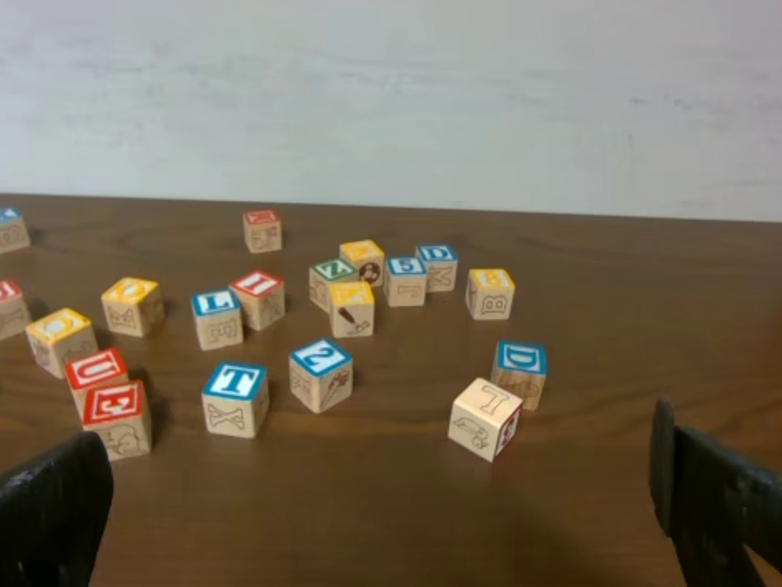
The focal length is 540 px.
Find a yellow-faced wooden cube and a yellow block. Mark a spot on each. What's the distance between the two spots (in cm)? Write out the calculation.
Yellow-faced wooden cube: at (489, 285), depth ≈ 42.6 cm
Yellow block: at (65, 321), depth ≈ 35.5 cm
Offset across the image ≈ 29.6 cm
Depth offset = 42.6 - 35.5 = 7.1 cm
Straight-line distance = √(offset across the image² + depth offset²) = √(29.6² + 7.1²) = 30.4 cm
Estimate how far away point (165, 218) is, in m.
0.569
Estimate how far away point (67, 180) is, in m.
0.603
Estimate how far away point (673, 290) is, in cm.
49.6
